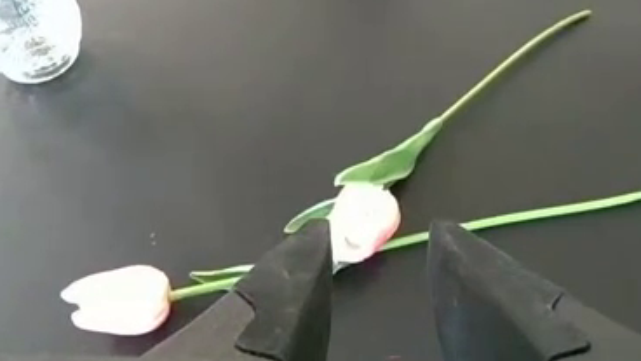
I'm checking: the surface at (192, 164) further than 20 cm from the camera?
Options: Yes | No

Yes

Seen from the camera, which is farther off, the surface at (175, 246) or the surface at (316, 321)?
Options: the surface at (316, 321) | the surface at (175, 246)

the surface at (175, 246)

How far off is the surface at (629, 213) from whoever took this picture?
Options: 32.0 cm | 47.8 cm | 21.5 cm

32.0 cm

